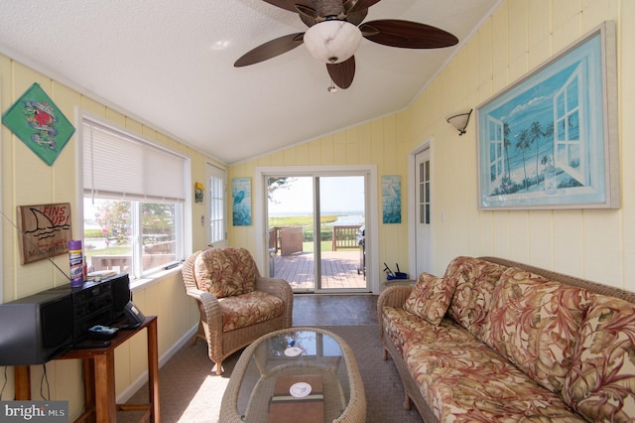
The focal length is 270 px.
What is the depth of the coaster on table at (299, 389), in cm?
140.5
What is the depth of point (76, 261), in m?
1.446
